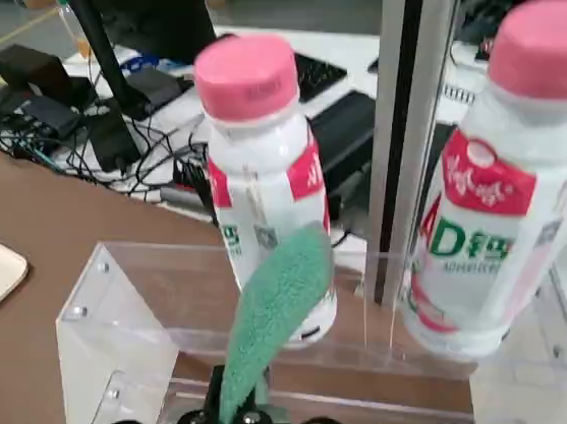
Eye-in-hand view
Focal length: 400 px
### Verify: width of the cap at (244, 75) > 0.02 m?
Yes

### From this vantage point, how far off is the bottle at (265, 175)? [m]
0.167 m

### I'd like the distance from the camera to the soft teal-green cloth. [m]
0.148 m

